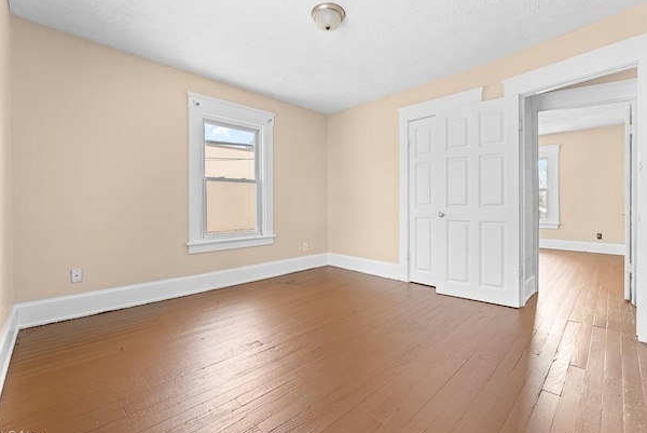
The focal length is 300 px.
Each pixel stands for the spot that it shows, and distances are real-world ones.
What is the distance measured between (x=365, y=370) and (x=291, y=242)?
3041 mm

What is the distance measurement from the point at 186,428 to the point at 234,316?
147cm

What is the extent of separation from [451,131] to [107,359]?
3.86m

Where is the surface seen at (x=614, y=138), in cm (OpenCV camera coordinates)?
(604, -161, 609)

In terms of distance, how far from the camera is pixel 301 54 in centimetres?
322

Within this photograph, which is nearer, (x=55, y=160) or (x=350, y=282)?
(x=55, y=160)

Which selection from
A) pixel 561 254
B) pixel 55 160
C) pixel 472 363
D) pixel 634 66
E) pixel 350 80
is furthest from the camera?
pixel 561 254

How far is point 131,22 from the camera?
106 inches

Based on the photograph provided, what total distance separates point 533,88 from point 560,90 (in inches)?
34.8

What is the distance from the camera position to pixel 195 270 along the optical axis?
373 centimetres

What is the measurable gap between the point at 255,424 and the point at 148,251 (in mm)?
2541

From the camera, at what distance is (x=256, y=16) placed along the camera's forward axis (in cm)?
257

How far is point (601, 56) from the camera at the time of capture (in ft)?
8.24

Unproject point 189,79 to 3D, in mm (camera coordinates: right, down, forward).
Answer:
(-1594, -1631, 3656)

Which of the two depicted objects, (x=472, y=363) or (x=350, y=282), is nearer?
(x=472, y=363)

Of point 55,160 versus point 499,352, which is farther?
point 55,160

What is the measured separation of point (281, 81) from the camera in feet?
12.8

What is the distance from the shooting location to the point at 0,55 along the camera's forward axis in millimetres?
2093

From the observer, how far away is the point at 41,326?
8.85 ft

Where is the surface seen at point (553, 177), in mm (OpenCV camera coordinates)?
(5399, -907, 6907)

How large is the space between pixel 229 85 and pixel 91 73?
1469 millimetres

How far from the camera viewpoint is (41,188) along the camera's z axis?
2.74 metres

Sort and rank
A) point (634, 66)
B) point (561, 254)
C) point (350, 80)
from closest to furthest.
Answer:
1. point (634, 66)
2. point (350, 80)
3. point (561, 254)
